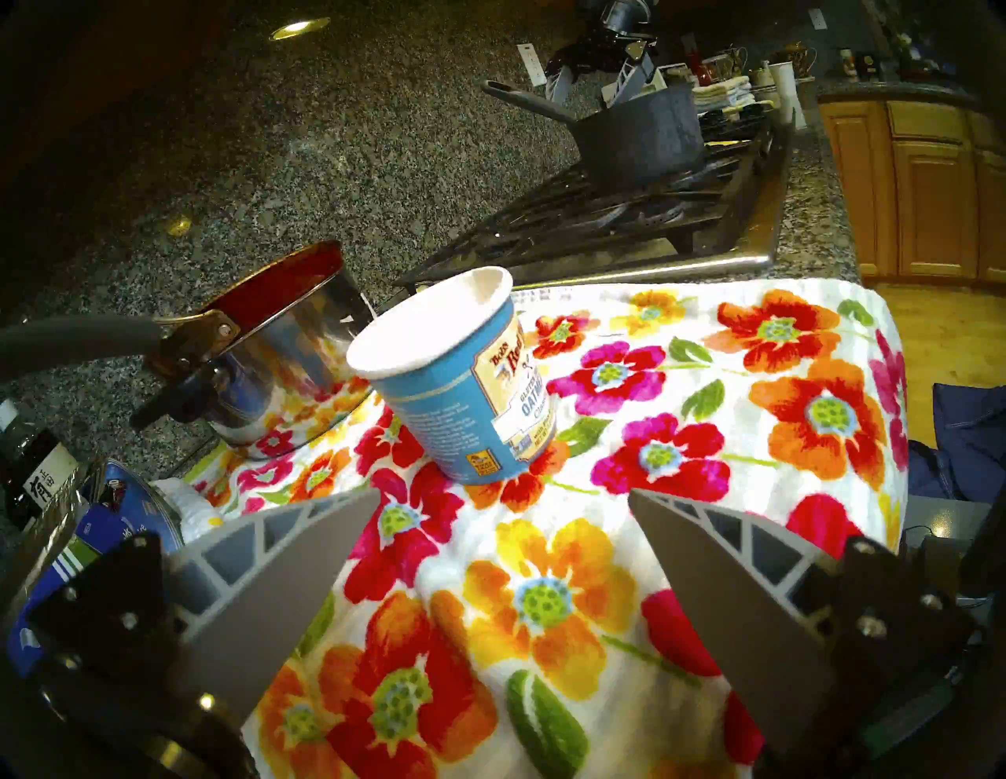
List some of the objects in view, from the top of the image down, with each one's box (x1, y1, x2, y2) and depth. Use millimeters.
- white paper cup: [769, 61, 797, 95], 918 mm
- gas stovetop: [395, 111, 791, 292], 272 mm
- stainless steel saucepan: [0, 242, 373, 458], 270 mm
- blue paper oatmeal cup: [347, 267, 555, 484], 147 mm
- floral towel: [187, 280, 907, 779], 124 mm

